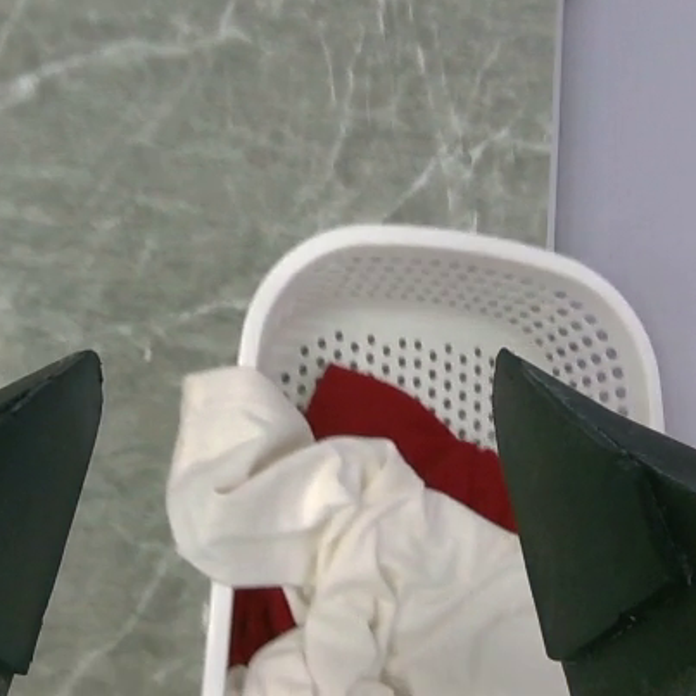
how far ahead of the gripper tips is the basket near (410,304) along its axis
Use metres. For the fingertips to be even with the basket near (410,304), the arm must advance 0.188 m.
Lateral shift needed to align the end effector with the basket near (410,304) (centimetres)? Centering the tool tip on the basket near (410,304) calls for a sideways translation of 6.3 cm right.
